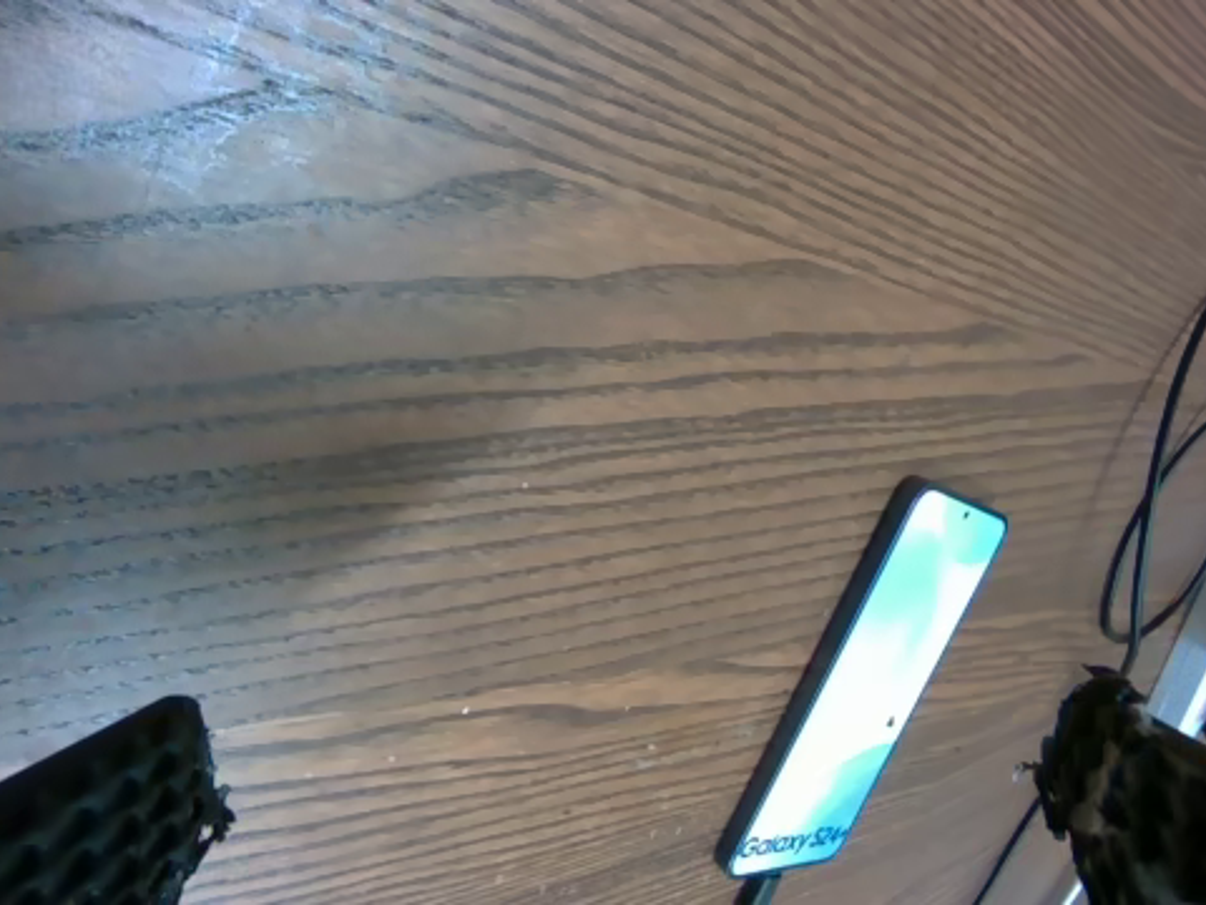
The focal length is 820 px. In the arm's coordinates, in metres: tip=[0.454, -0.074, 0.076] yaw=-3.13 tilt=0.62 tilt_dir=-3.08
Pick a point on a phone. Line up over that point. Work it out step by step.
Phone: pixel (875, 677)
Where the gripper would land: (356, 482)
Error right in the picture ≈ 0.174 m
Error up in the picture ≈ -0.124 m
Picture right, in the arm's axes = (cos(yaw), sin(yaw)) = (cos(-3.13), sin(-3.13)) = (-1.000, -0.012)
Picture up, in the arm's axes = (-sin(yaw), cos(yaw)) = (0.012, -1.000)
Move = error right * picture right + error up * picture up = 0.174 * (-1.000, -0.012) + (-0.124) * (0.012, -1.000) = (-0.175, 0.122) m
Target = tip + move = (0.454, -0.074) + (-0.175, 0.122) = (0.279, 0.048) m
Distance to move = sqrt((-0.175)^2 + 0.122^2) = 0.213 m
Lined up already (within 0.02 m)? 0.213 >= 0.02, so no
